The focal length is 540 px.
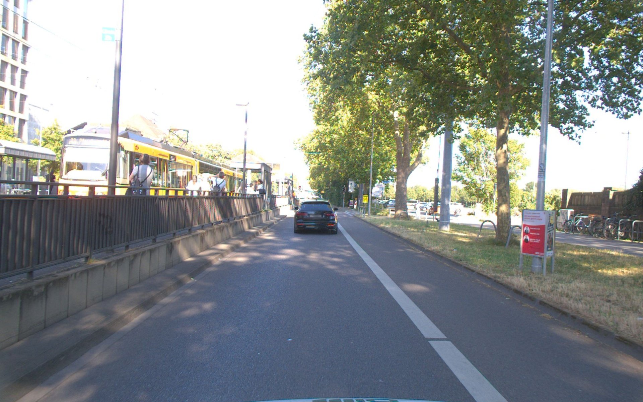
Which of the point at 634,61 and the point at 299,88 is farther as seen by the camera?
the point at 299,88

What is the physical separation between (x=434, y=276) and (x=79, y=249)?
21.9 feet

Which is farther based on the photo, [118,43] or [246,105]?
[246,105]

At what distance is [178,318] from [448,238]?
46.7ft

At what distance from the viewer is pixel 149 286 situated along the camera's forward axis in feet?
26.7

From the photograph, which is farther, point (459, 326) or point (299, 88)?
point (299, 88)

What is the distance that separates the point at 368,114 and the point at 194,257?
95.2 feet

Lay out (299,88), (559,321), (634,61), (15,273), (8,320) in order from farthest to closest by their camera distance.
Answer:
(299,88) > (634,61) > (559,321) > (15,273) > (8,320)

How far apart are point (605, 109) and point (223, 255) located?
50.2ft

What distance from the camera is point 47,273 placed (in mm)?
5832

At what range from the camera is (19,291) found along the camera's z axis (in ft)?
16.3

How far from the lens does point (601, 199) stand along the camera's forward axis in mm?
29408

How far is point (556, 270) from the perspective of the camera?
11070 millimetres

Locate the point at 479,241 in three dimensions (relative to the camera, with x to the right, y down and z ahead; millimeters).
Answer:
(5301, 1428, 18754)

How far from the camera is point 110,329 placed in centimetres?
589

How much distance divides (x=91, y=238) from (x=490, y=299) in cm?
582

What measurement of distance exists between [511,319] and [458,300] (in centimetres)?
134

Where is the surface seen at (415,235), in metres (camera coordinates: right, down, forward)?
(3.22, 1.32, 19.73)

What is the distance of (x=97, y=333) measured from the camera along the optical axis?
5.59 metres

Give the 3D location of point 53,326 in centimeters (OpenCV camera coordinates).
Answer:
(-280, 126, 555)

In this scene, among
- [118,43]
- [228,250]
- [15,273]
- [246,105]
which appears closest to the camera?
[15,273]

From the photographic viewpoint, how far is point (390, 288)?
9164 mm

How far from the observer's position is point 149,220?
9267 mm
